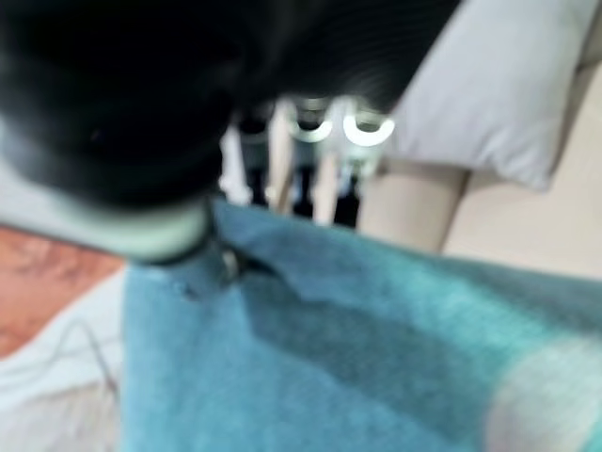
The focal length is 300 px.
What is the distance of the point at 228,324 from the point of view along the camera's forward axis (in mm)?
97

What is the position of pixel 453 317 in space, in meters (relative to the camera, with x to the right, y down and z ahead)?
(0.047, 0.022, 0.083)

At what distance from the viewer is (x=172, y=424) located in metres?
0.09

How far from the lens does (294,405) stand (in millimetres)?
84

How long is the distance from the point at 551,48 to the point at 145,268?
0.54 m

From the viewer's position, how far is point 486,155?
0.43 m

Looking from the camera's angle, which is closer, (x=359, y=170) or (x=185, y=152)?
(x=185, y=152)

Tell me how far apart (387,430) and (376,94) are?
0.286 feet

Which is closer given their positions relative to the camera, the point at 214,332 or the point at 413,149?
the point at 214,332

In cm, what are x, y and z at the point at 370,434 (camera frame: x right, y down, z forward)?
(2.2, 5.0, 7.7)

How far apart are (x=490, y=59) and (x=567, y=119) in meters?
0.12

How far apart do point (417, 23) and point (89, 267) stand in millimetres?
829

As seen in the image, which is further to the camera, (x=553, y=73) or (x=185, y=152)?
(x=553, y=73)

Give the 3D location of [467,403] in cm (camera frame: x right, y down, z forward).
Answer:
(4.6, 4.2, 7.6)

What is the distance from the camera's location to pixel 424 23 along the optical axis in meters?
0.06

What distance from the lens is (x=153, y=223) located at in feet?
0.20

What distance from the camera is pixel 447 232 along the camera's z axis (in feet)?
1.72

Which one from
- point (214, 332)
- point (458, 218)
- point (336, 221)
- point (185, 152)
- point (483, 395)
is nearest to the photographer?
point (185, 152)

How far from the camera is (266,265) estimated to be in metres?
0.10

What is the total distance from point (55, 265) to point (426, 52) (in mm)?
835

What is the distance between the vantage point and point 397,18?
61 millimetres

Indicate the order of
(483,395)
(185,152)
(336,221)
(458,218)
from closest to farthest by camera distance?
(185,152) → (483,395) → (336,221) → (458,218)
